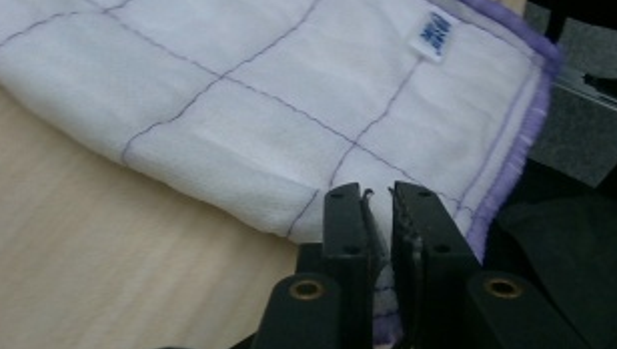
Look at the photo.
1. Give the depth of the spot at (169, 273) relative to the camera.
4.3 inches
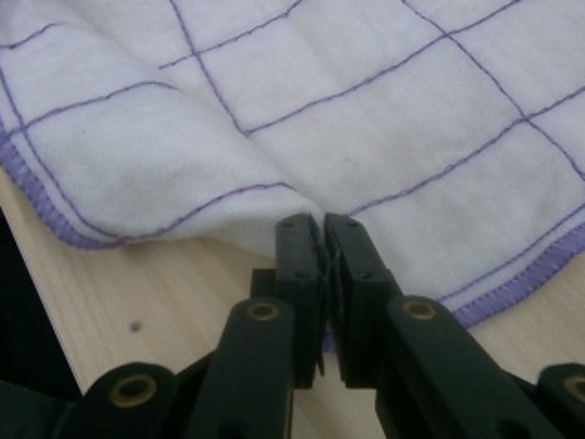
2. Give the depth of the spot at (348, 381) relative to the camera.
3.0 inches
